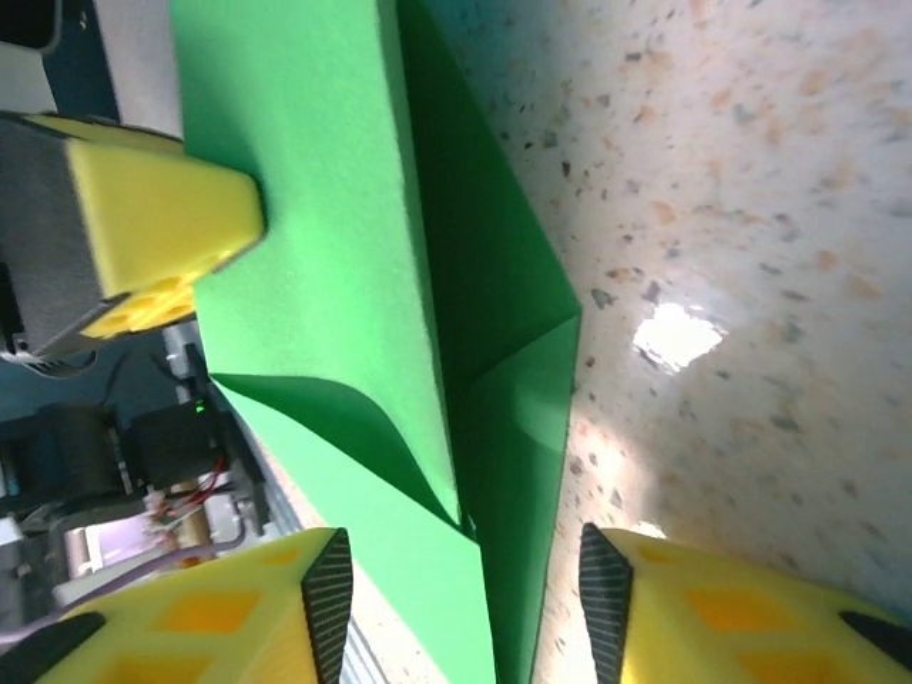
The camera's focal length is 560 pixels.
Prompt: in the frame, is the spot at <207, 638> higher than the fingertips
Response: No.

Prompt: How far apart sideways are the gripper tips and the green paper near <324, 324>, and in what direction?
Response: 3.2 cm left, more or less.

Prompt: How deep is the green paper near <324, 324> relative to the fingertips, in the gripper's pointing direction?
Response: That'd be 4.8 cm.

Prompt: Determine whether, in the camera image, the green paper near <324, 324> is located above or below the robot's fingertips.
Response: In the camera image, the green paper near <324, 324> is above the robot's fingertips.

